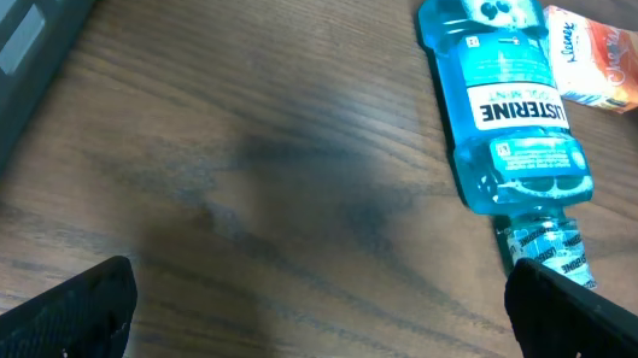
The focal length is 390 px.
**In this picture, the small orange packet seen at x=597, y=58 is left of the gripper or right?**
From what I can see, right.

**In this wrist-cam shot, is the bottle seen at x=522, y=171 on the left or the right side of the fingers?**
Right.

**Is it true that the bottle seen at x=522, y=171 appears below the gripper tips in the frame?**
No.

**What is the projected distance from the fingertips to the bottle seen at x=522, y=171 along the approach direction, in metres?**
About 0.09 metres.

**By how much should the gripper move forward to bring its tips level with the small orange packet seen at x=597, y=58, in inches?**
7 inches ahead.

